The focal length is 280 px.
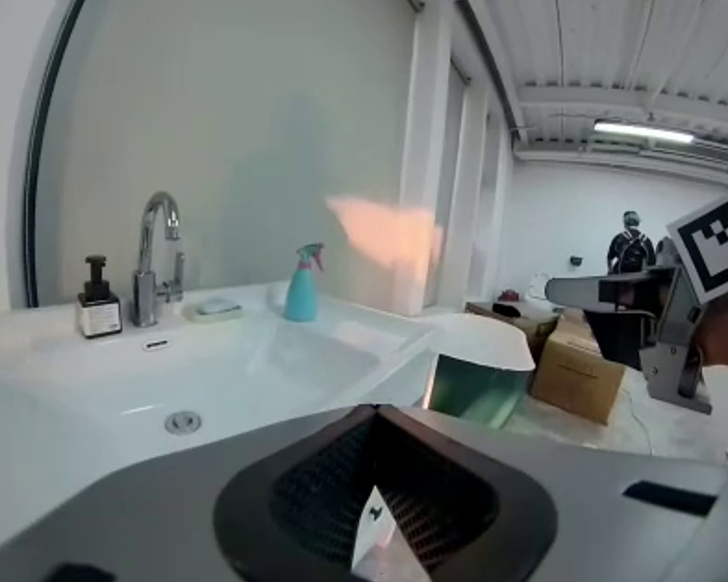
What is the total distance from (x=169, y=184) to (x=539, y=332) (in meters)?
2.360

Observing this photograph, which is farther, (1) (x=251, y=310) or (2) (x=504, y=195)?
(2) (x=504, y=195)

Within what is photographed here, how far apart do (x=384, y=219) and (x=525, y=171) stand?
3893 mm

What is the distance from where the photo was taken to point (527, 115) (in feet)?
10.456

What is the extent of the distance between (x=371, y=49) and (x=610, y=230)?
4454mm

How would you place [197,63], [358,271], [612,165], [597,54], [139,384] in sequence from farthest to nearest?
1. [612,165]
2. [597,54]
3. [358,271]
4. [197,63]
5. [139,384]

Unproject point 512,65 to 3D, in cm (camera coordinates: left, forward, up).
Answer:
(-159.3, 220.7, 238.3)

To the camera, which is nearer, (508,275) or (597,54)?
(597,54)

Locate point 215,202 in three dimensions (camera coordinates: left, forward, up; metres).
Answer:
(0.441, 0.746, 0.254)

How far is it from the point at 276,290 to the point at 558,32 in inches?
121.03

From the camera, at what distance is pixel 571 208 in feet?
12.109

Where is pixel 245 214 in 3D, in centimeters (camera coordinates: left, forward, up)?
(38.2, 83.5, 24.2)

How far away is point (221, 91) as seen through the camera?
0.656 metres

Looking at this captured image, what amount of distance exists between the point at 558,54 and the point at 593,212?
8.628 ft

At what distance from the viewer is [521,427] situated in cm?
153.0

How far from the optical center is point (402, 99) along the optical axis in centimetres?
145.9

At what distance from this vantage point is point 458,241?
2498mm

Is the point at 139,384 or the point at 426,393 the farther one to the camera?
the point at 426,393

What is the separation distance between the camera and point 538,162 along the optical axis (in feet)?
12.655

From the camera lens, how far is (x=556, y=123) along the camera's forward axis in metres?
3.173

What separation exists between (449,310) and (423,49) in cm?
208.4

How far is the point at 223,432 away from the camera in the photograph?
45.4 centimetres

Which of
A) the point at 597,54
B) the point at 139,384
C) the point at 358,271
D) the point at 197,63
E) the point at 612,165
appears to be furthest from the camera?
the point at 612,165
